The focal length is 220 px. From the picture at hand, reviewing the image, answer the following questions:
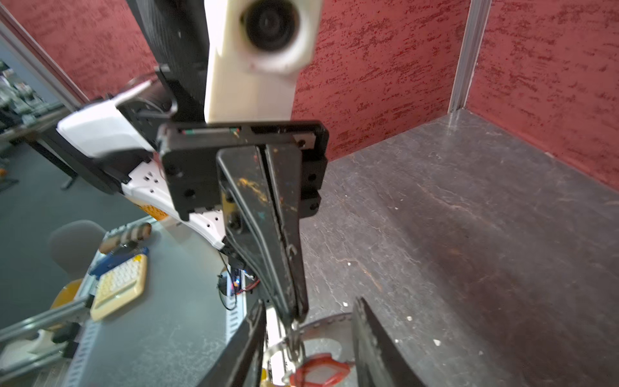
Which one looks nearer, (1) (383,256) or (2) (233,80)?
(2) (233,80)

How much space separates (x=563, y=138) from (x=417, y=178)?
1.095 feet

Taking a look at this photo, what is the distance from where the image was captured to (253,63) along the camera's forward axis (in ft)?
0.29

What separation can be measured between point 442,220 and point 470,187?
4.77 inches

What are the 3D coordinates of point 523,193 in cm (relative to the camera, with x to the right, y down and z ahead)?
(48.9, 1.3, 48.8)

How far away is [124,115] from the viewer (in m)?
0.22

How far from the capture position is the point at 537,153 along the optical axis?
54.7 cm

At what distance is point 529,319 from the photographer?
34.9cm

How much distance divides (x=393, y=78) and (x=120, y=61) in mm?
704

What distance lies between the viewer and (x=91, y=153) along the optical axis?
1.036ft

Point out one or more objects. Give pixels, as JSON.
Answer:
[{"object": "red key tag", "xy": [318, 370]}]

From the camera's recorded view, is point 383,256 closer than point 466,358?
No

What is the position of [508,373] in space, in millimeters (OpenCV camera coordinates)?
(296, 255, 317)

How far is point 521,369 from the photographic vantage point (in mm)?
316

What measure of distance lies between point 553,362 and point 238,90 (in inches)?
20.61

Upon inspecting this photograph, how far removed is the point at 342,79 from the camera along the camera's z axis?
0.62 meters

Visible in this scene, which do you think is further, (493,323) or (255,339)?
(493,323)

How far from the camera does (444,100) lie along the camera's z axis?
76.2cm
